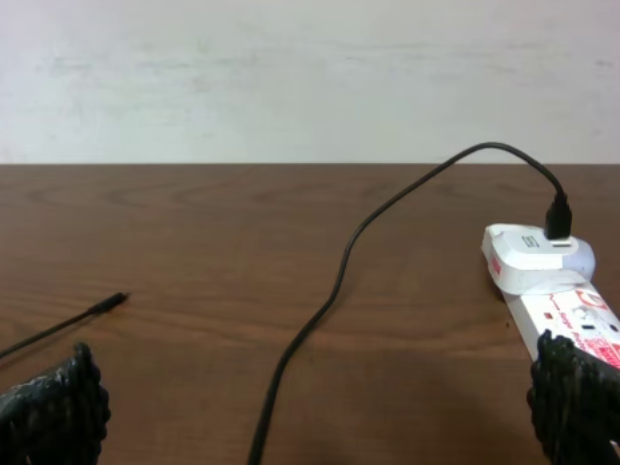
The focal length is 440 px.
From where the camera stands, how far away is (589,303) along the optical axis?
31.2 cm

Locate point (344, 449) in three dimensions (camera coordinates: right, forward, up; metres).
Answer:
(0.020, 0.253, -0.127)

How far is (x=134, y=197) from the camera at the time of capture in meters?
0.553

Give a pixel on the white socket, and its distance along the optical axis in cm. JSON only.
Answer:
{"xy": [580, 321], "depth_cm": 29.8}

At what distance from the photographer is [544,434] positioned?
8.7cm

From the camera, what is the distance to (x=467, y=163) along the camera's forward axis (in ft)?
1.954

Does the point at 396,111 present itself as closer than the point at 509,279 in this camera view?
No

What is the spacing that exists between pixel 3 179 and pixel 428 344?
62.7cm

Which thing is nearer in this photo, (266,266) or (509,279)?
(509,279)

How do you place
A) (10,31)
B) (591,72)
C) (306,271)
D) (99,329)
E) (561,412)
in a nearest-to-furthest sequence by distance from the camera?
(561,412), (99,329), (306,271), (591,72), (10,31)

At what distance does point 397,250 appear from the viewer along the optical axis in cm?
42.5

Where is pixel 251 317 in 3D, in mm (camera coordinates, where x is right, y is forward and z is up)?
(-47, 354, -69)

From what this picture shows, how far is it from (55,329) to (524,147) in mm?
574

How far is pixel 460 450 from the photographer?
9.79 inches

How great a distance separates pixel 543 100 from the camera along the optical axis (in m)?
0.540

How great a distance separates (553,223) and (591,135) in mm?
326

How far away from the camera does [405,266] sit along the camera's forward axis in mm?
403

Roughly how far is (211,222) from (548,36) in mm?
447
